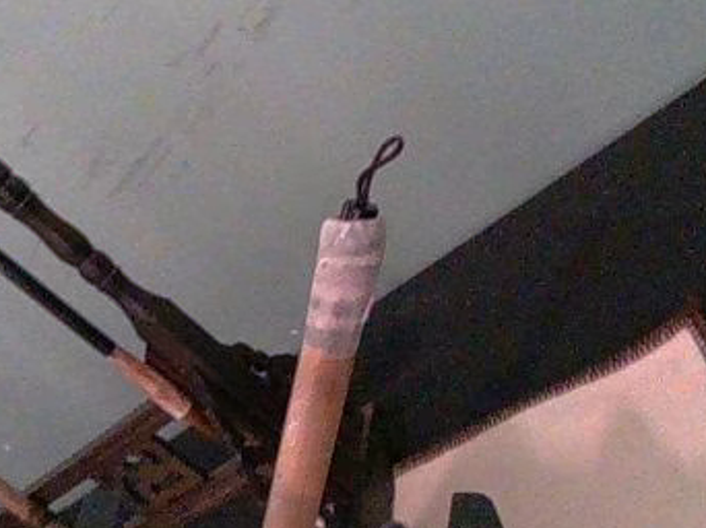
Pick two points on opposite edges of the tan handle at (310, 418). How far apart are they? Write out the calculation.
Physical size ~ 1.3 cm
Opposite edges: (287, 413), (337, 424)
Size in the image = sqrt((337 - 287)**2 + (424 - 413)**2) = 51 px
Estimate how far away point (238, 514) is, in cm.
44.1
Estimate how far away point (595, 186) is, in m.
0.393
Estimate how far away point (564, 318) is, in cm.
34.2
